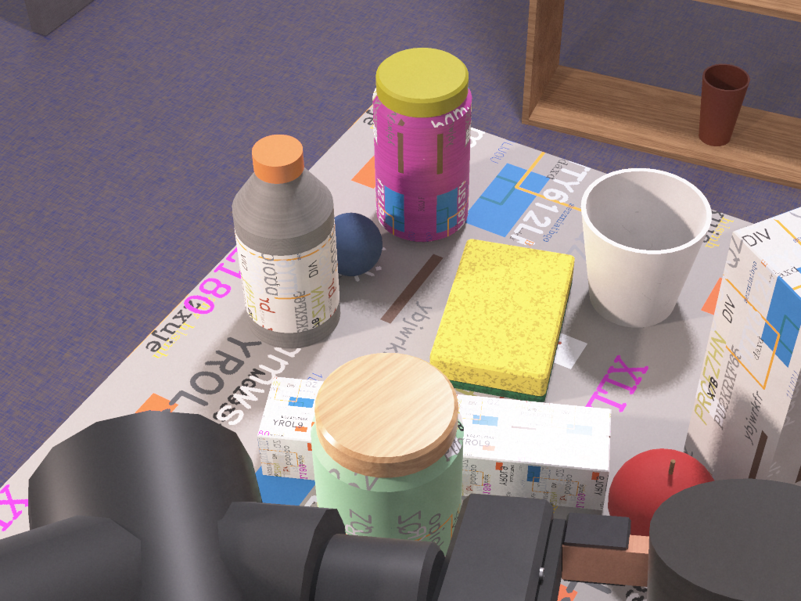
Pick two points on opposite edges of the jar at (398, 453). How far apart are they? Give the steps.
Real size ≈ 7.2 cm
Edges: (312, 450), (462, 456)
Apparent size = √((462 − 312)² + (456 − 450)²) = 150 px
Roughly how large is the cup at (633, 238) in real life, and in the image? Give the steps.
Real size ≈ 10.1 cm
Edges: (600, 314), (663, 171)
Apparent size = √((663 − 600)² + (314 − 171)²) = 156 px
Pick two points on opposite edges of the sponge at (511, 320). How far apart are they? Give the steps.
Real size ≈ 7.5 cm
Edges: (446, 306), (560, 332)
Apparent size = √((560 − 446)² + (332 − 306)²) = 117 px
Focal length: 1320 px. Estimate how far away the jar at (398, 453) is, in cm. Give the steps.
Depth = focal length × real size / apparent size = 1320 × 7.2 / 150 = 63.4 cm
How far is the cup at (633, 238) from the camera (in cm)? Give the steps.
Depth = focal length × real size / apparent size = 1320 × 10.1 / 156 = 85.5 cm
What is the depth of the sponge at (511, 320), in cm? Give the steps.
Depth = focal length × real size / apparent size = 1320 × 7.5 / 117 = 84.6 cm
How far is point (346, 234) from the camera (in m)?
0.868
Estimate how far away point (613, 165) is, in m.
2.045
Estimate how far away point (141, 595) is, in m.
0.479
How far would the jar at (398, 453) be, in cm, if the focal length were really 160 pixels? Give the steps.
Depth = focal length × real size / apparent size = 160 × 7.2 / 150 = 7.7 cm
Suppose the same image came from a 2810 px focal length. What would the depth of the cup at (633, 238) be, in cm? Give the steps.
Depth = focal length × real size / apparent size = 2810 × 10.1 / 156 = 181.9 cm
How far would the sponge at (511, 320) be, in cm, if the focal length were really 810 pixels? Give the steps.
Depth = focal length × real size / apparent size = 810 × 7.5 / 117 = 51.9 cm
